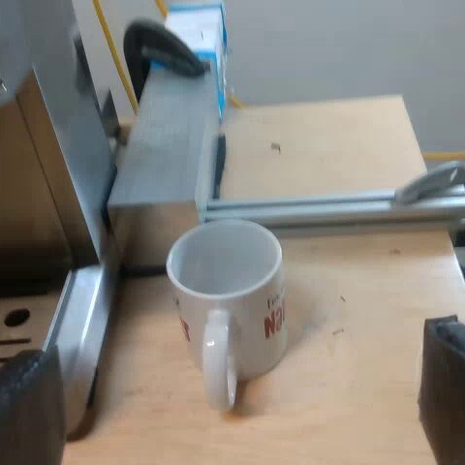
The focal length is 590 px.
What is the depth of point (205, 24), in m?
0.746
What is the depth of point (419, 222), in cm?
53.3
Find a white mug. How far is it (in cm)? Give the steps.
Location: (225, 263)
Endpoints: (214, 222), (255, 375)
Size in pixels = √((255 - 214)² + (375 - 222)²) = 158 px
True size ≈ 11.6 cm
Distance from the camera = focal length · true size / size in pixels = 590 · 11.6 / 158 = 43.3 cm
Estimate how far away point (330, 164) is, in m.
0.632
